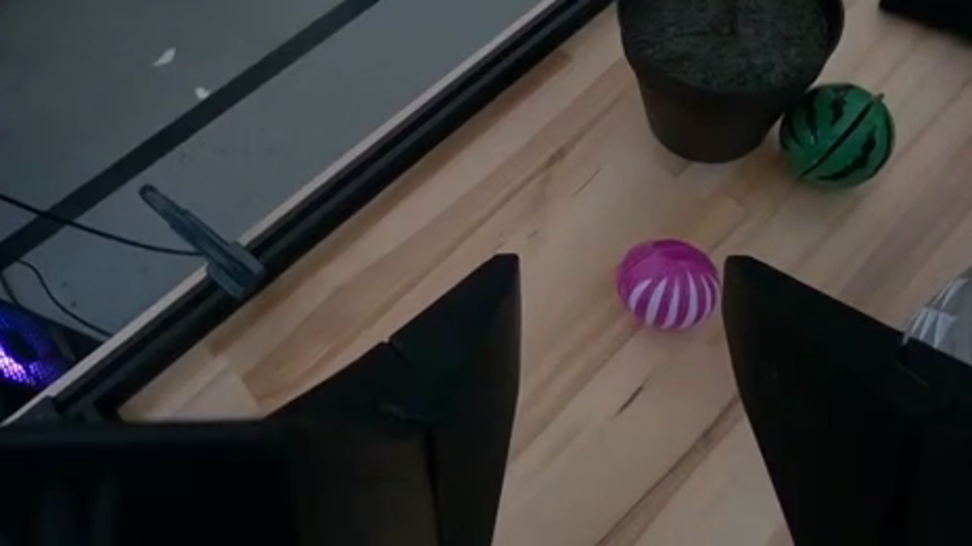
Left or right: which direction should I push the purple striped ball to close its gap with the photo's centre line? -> Left.
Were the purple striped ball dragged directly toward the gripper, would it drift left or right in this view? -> Left.
